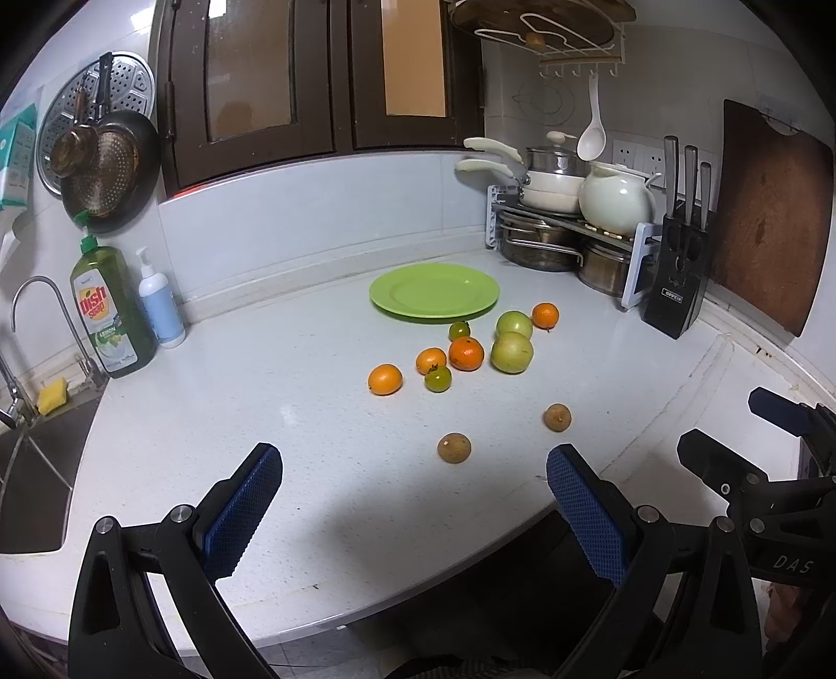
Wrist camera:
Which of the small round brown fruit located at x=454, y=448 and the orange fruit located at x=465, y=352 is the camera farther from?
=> I think the orange fruit.
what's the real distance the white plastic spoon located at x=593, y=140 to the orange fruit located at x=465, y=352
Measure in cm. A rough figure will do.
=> Best guess: 56 cm.
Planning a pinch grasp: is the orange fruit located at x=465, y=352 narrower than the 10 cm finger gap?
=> yes
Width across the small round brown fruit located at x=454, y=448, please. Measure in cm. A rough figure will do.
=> About 3 cm across.
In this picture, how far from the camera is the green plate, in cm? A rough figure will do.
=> That's 56 cm.
